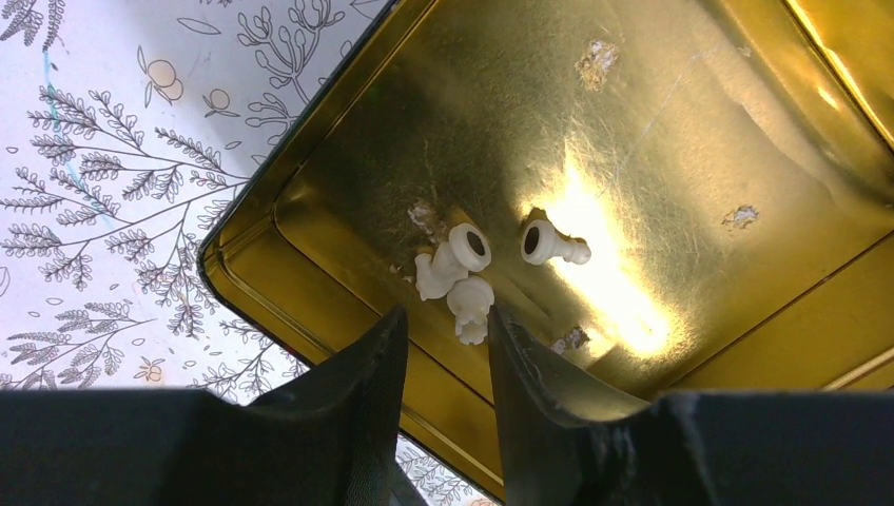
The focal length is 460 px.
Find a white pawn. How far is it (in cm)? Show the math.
Location: (544, 245)
Edge pixels: (522, 242), (584, 242)
Size in the image = 584 - 522 = 62 px
True size ≈ 2.3 cm
Distance from the camera = focal length · true size / size in the image = 460 · 2.3 / 62 = 17.1 cm
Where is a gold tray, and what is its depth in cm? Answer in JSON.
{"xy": [697, 153], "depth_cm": 15.4}
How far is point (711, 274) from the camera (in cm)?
17.1
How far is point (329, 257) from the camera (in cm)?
17.5
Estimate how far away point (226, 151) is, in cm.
16.4
